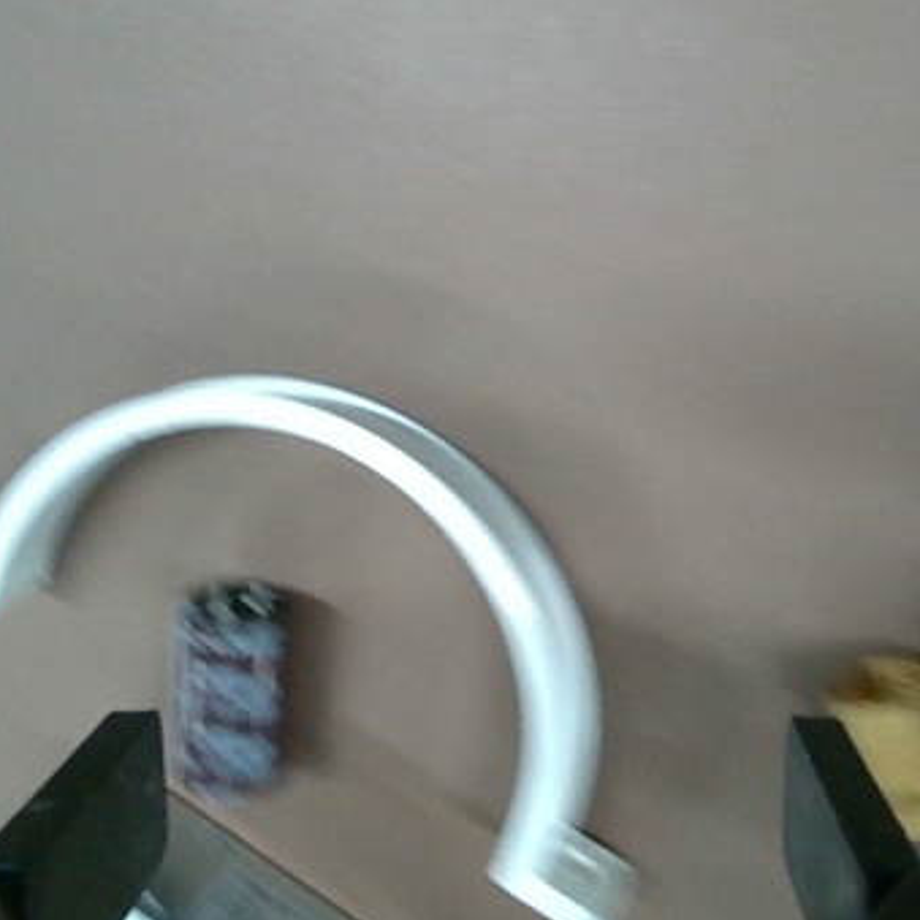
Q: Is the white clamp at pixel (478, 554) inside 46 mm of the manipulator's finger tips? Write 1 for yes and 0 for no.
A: 0
